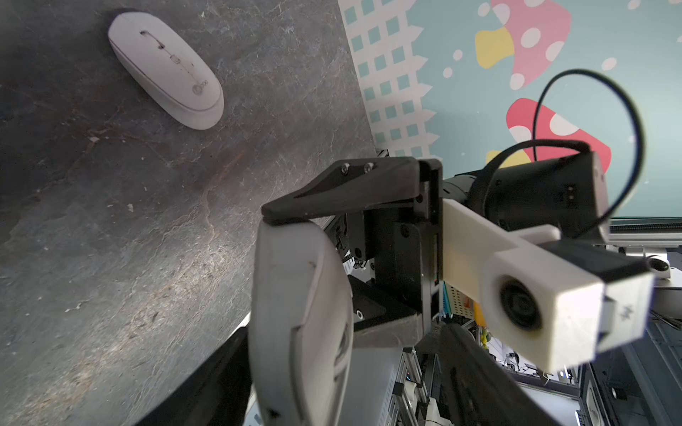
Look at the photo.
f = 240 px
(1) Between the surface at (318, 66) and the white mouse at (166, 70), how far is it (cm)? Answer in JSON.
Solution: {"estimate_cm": 29.5}
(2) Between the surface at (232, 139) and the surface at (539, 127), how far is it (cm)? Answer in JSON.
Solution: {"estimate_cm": 62.1}
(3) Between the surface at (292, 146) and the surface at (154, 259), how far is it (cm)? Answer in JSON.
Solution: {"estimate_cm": 22.7}
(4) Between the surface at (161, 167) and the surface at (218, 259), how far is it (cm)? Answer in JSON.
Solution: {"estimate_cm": 10.3}
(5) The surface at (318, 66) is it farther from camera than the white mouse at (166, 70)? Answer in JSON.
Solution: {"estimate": true}
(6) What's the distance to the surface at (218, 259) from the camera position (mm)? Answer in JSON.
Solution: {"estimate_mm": 263}
